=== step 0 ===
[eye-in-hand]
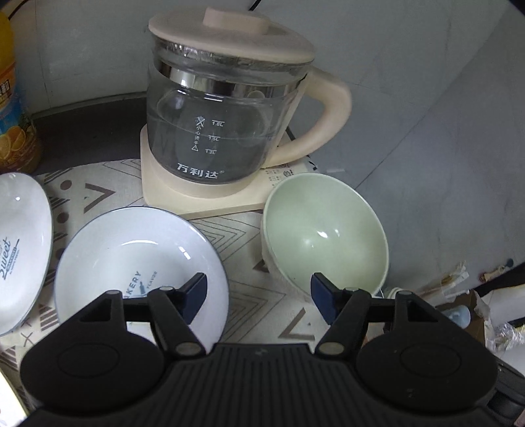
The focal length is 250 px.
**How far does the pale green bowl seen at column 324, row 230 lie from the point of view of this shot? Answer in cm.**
29.9

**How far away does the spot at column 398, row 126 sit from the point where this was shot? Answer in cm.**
63.0

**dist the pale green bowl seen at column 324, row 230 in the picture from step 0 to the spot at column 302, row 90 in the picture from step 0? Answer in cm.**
16.9

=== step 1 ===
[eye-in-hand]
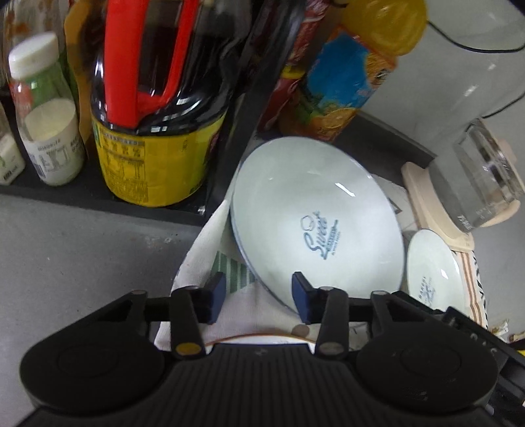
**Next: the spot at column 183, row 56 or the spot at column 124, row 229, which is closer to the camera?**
spot at column 183, row 56

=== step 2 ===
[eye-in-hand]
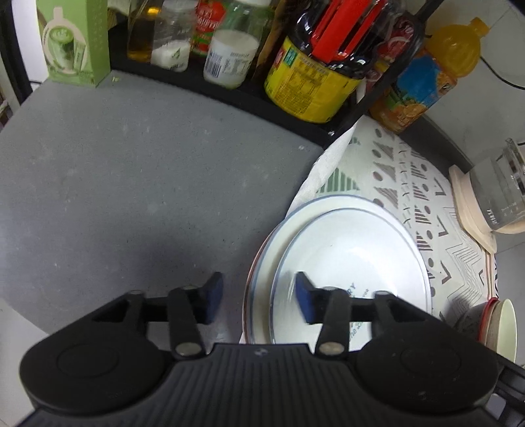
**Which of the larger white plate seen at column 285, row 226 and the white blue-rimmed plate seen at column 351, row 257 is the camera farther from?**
white blue-rimmed plate

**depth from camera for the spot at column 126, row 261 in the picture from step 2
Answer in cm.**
17.4

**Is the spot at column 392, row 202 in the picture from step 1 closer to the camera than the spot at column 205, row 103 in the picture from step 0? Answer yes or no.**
No

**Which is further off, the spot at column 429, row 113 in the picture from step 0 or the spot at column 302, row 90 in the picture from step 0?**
spot at column 429, row 113 in the picture from step 0

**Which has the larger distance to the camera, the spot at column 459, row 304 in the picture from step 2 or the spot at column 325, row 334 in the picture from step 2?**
spot at column 459, row 304 in the picture from step 2

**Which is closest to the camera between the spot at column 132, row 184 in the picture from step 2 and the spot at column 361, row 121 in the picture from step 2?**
spot at column 132, row 184 in the picture from step 2

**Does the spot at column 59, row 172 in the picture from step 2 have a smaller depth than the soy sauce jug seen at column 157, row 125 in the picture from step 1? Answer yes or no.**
No

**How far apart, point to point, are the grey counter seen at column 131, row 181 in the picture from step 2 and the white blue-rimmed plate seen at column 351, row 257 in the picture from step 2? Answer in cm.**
20.9

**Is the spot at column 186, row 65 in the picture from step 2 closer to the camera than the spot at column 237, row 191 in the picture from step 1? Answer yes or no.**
No

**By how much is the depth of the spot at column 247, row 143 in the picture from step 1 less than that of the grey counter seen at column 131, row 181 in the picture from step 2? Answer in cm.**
7.4

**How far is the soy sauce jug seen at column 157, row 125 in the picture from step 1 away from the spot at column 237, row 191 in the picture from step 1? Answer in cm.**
9.1

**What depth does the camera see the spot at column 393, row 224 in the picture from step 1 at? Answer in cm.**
25.5

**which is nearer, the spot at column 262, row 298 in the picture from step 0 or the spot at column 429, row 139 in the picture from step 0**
spot at column 262, row 298 in the picture from step 0

